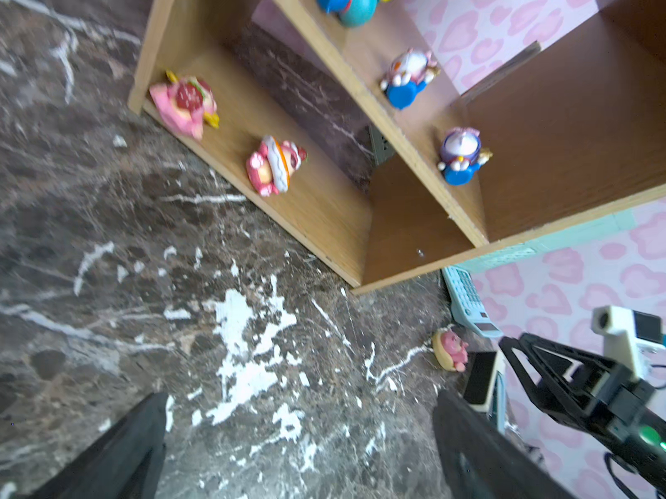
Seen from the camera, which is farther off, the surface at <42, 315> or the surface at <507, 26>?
I'd go with the surface at <507, 26>.

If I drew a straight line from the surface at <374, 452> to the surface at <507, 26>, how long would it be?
Roughly 73.0cm in a straight line.

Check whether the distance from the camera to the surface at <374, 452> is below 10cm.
no

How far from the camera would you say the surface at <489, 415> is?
49.8cm from the camera.

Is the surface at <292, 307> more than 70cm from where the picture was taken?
no

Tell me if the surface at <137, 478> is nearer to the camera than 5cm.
no

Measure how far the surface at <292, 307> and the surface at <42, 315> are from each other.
It comes to 20.3cm.

